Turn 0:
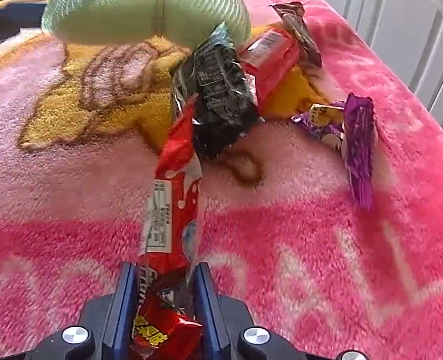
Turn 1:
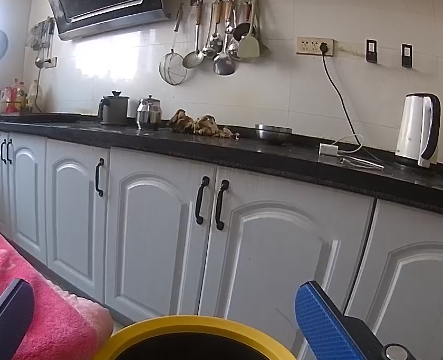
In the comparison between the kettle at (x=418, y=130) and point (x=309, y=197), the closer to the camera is point (x=309, y=197).
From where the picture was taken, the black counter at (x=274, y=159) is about 72.7 centimeters away.
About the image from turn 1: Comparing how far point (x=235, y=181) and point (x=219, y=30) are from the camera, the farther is point (x=219, y=30).
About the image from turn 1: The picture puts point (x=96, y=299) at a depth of 112.5 centimeters.
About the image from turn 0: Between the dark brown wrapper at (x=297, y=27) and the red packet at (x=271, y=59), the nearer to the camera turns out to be the red packet.
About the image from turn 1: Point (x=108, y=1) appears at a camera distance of 151.0 centimeters.
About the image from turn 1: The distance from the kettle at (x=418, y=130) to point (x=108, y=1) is 160.2 centimeters.
